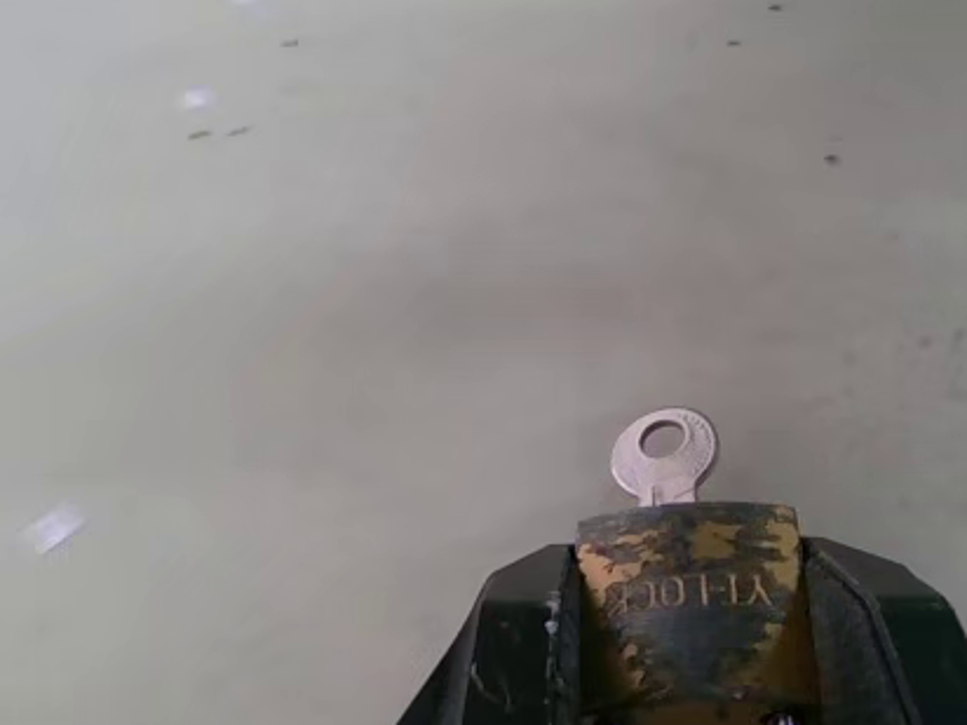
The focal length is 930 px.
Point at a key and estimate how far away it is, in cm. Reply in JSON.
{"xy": [660, 449], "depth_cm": 10.9}
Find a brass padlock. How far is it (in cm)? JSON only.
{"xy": [693, 601], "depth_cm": 8.7}
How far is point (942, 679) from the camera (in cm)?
6.9
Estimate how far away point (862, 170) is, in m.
0.140
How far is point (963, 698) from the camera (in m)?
0.068
